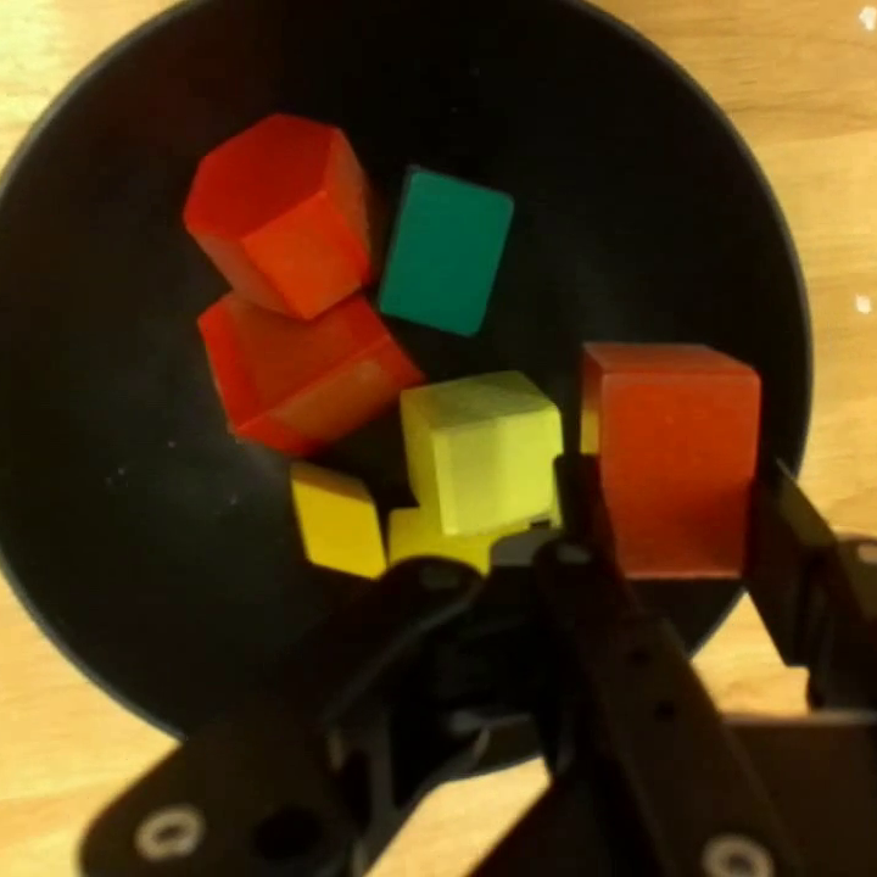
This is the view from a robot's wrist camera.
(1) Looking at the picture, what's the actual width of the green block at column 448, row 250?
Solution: 0.025 m
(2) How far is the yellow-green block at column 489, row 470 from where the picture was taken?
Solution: 0.210 m
